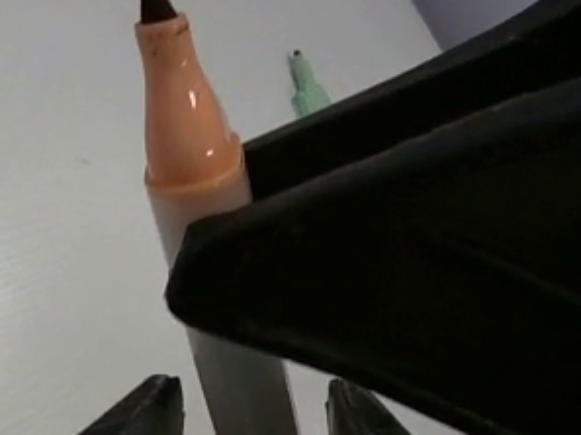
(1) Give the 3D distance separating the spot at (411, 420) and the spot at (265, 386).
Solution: roughly 13.8 inches
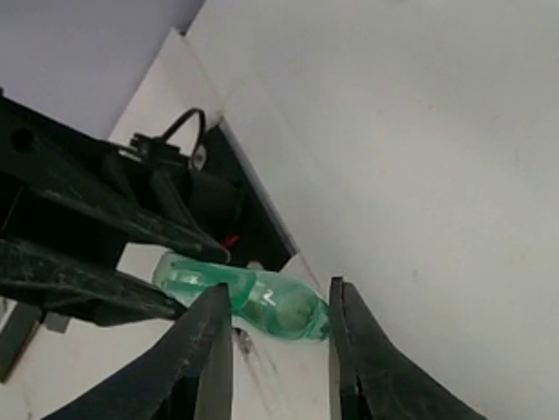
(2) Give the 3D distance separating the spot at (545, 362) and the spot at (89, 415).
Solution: roughly 14.8 inches
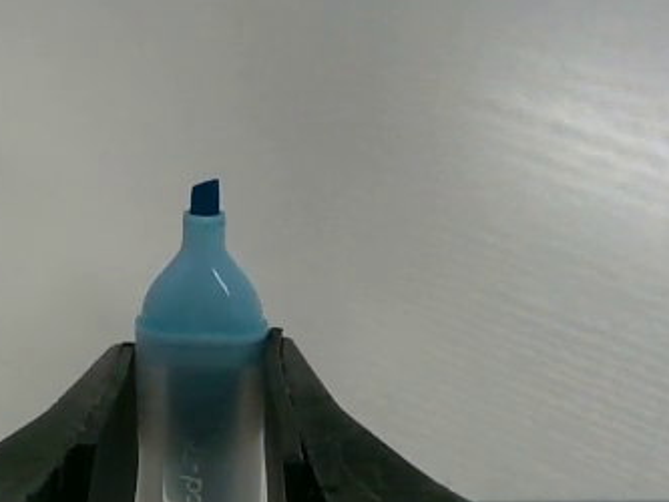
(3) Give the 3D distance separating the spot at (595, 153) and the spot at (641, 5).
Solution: roughly 1.9 inches
